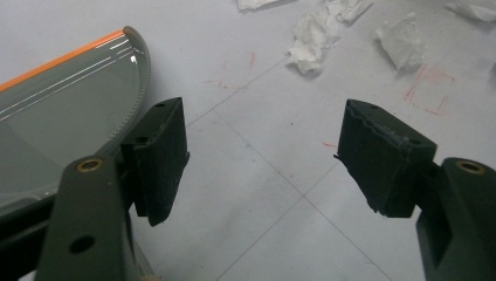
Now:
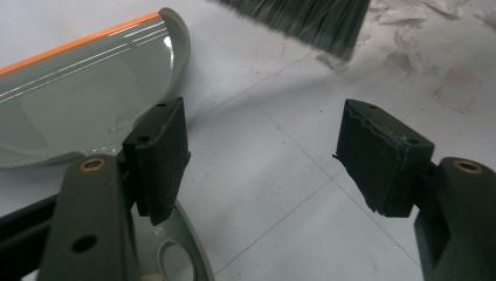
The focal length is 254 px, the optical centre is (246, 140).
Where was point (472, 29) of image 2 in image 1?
[443, 23]
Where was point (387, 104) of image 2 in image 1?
hidden
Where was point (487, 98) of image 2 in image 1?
[459, 96]
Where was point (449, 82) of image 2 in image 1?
[422, 82]
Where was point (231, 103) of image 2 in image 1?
[199, 123]
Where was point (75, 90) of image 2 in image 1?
[38, 122]
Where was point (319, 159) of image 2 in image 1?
[290, 176]
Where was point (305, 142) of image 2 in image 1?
[276, 158]
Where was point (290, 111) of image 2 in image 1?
[260, 126]
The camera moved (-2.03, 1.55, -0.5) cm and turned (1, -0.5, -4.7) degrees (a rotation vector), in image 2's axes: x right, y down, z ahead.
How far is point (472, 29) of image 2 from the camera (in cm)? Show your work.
Match in image 1: (443, 23)
Lens distortion: small
Corrected for the turn = (443, 23) rotated by (-1, 0.5, 4.7) degrees = (454, 44)
Disparity in x = 454 - 472 = -18 px
Pixels from centre = 454 - 246 = 208 px
Depth = (focal length * move right - pixels from centre * move ahead) / disparity = (254 * (-2.03) - 208 * (-0.5)) / (-18) = (-515.62 - (-104)) / (-18) = -411.62 / (-18) = 22.9 cm
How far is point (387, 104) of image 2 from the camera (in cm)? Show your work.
Match in image 1: hidden, so can't triangulate
Depth by eye ≈ 19.0 cm
